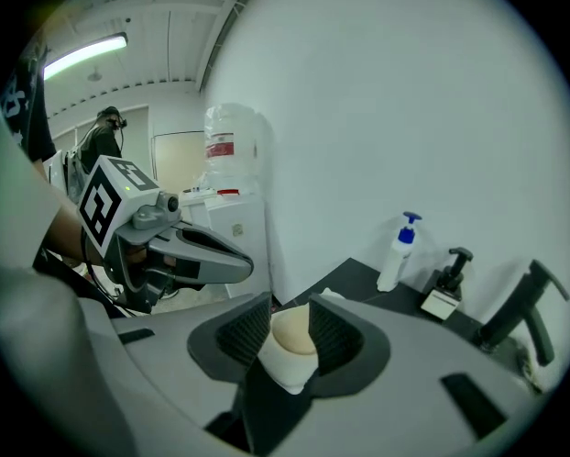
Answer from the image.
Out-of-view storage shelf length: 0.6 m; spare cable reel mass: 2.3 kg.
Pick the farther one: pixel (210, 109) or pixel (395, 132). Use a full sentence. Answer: Of pixel (210, 109) and pixel (395, 132), the camera is farther from pixel (210, 109).
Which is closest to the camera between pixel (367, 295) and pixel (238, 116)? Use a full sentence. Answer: Of pixel (367, 295) and pixel (238, 116), the shallower in depth is pixel (367, 295).
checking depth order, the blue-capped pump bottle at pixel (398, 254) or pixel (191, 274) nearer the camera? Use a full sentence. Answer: Between the blue-capped pump bottle at pixel (398, 254) and pixel (191, 274), the one closer to the camera is pixel (191, 274).
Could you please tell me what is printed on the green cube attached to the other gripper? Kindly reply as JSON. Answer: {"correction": "The cube is white, not green.", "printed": "black and white square marker patterns"}
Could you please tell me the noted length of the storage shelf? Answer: The storage shelf's noted length is 0.6 m.
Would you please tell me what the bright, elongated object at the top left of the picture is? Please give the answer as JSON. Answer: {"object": "ceiling light"}
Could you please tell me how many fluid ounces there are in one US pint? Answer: There are 16 US fluid ounces in one US pint.
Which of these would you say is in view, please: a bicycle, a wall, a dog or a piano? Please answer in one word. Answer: Wall
